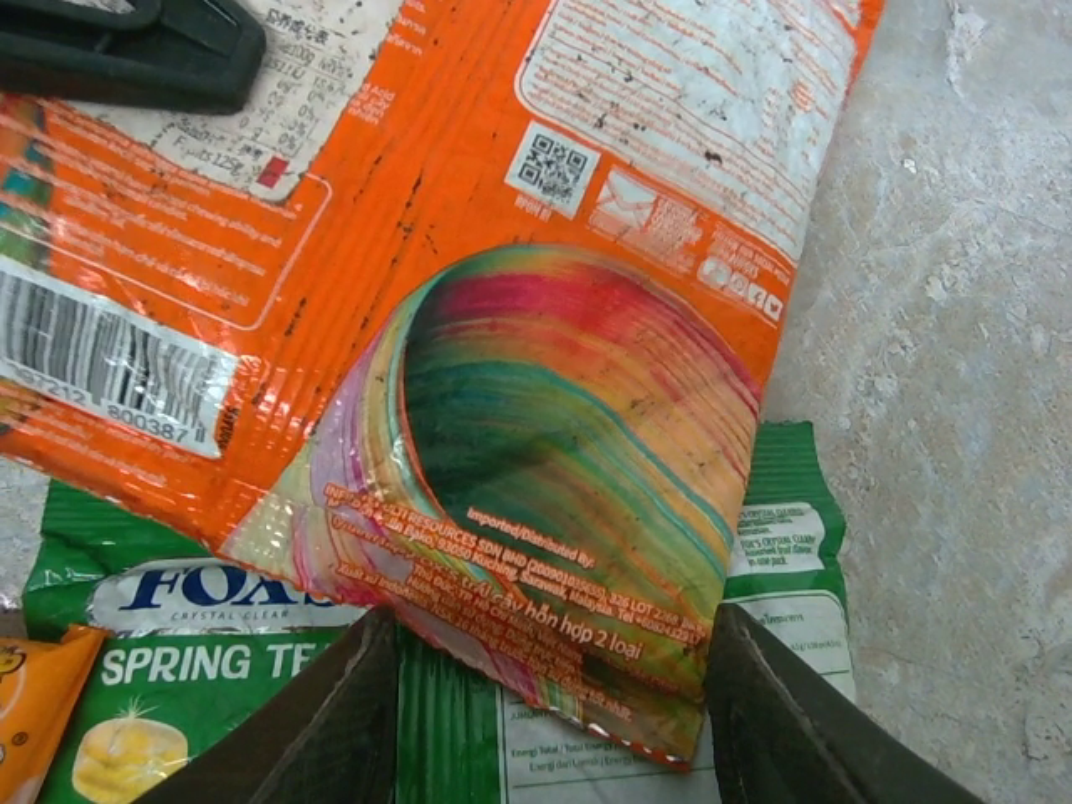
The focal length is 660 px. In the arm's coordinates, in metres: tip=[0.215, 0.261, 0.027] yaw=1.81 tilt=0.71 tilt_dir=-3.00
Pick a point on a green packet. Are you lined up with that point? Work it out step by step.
Green packet: at (474, 746)
Where the gripper would land if lowered vertically: (556, 642)
Offset right in the picture ≈ -0.012 m
Offset up in the picture ≈ -0.014 m
Picture right, in the arm's axes = (cos(yaw), sin(yaw)) = (cos(1.81), sin(1.81)) = (-0.237, 0.972)
Picture up, in the arm's axes = (-sin(yaw), cos(yaw)) = (-0.972, -0.237)
Move = offset right × picture right + offset up × picture up = -0.012 × (-0.237, 0.972) + (-0.014) × (-0.972, -0.237) = (0.016, -0.008) m
New position = tip + move = (0.215, 0.261) + (0.016, -0.008) = (0.231, 0.253) m
Distance to move = √(0.016² + (-0.008)²) = 0.018 m
Lined up (within 0.02 m)? 0.018 < 0.02, so yes
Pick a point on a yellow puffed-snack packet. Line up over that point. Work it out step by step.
Yellow puffed-snack packet: at (42, 677)
Where the gripper would land if lowered vertically: (556, 642)
Offset right in the picture ≈ -0.070 m
Offset up in the picture ≈ -0.005 m
Picture right, in the arm's axes = (cos(yaw), sin(yaw)) = (cos(1.81), sin(1.81)) = (-0.237, 0.972)
Picture up, in the arm's axes = (-sin(yaw), cos(yaw)) = (-0.972, -0.237)
Move = offset right × picture right + offset up × picture up = -0.070 × (-0.237, 0.972) + (-0.005) × (-0.972, -0.237) = (0.021, -0.067) m
New position = tip + move = (0.215, 0.261) + (0.021, -0.067) = (0.236, 0.194) m
Distance to move = √(0.021² + (-0.067)²) = 0.070 m
Lined up already (within 0.02 m)? 0.070 ≥ 0.02, so no
